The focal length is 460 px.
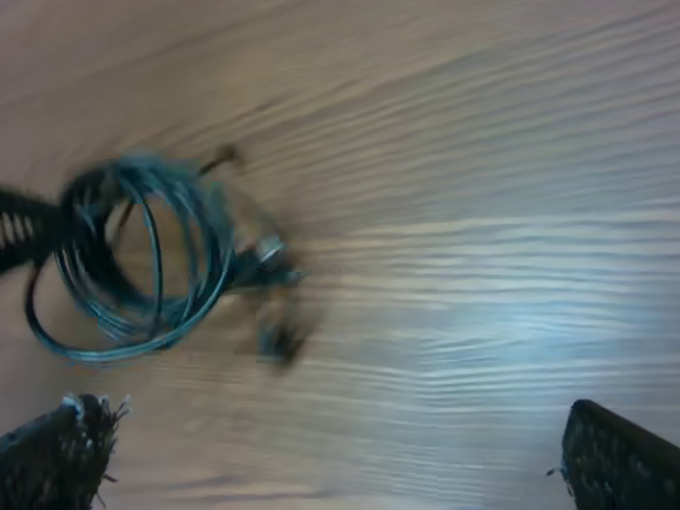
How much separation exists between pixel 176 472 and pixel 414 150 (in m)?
0.282

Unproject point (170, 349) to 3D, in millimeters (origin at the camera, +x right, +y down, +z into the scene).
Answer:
(-131, 73, 357)

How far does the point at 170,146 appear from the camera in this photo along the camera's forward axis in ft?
1.351

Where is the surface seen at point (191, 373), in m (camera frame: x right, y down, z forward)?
(-0.110, 0.088, 0.343)

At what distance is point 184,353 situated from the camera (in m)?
0.350

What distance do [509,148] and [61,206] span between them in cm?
26.5

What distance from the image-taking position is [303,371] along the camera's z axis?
0.306 meters

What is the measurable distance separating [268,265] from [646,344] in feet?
0.778

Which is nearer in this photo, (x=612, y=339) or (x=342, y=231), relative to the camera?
(x=612, y=339)

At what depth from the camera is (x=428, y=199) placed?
299 millimetres

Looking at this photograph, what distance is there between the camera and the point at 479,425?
25.4 centimetres

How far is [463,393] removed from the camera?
10.31 inches

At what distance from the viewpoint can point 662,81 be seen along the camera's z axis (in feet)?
0.844

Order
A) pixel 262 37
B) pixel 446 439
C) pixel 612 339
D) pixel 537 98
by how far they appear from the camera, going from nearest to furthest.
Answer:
pixel 612 339 → pixel 446 439 → pixel 537 98 → pixel 262 37

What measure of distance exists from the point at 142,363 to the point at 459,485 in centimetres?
25.3

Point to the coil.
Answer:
(136, 269)

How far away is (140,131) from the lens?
1.424ft

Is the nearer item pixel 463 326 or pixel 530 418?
pixel 530 418
